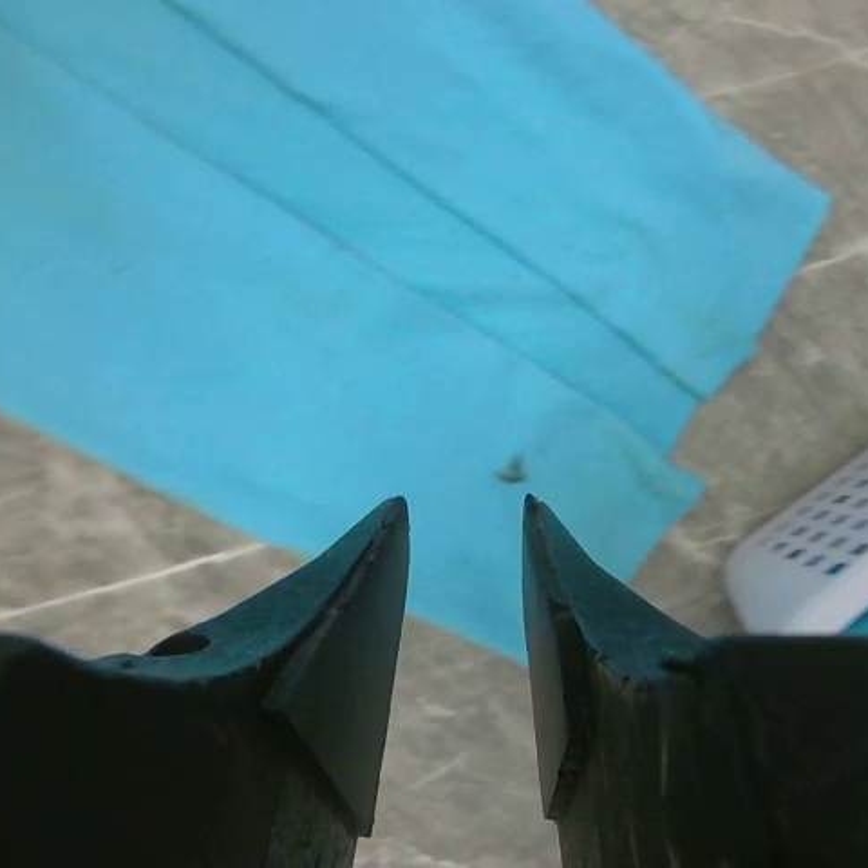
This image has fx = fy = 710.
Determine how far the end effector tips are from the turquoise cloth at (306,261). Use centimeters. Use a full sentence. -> The gap from the gripper tips to the turquoise cloth at (306,261) is around 14.0 centimetres.
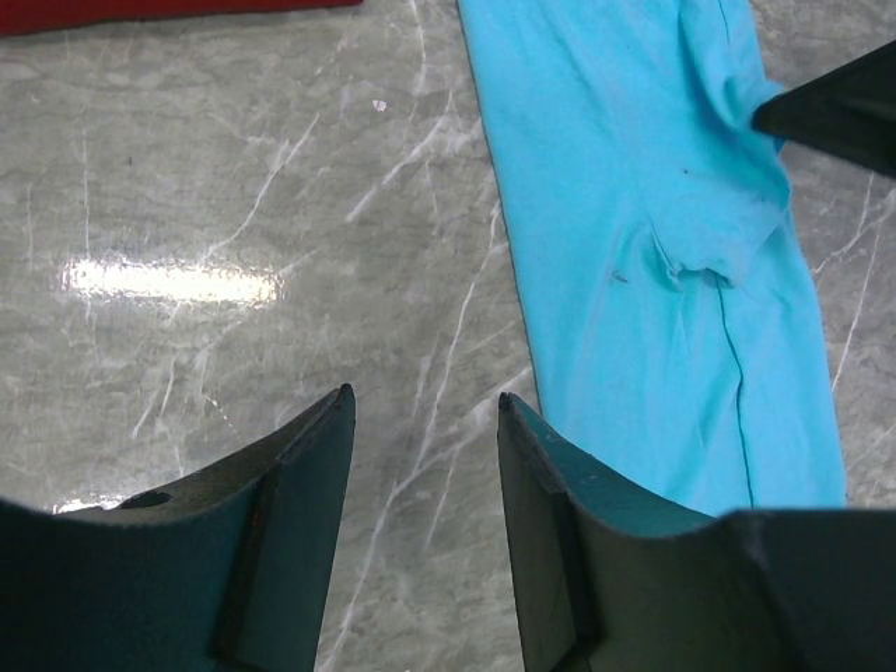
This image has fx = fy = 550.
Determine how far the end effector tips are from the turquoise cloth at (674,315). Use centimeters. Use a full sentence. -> The gap from the gripper tips to the turquoise cloth at (674,315) is around 25.4 centimetres.
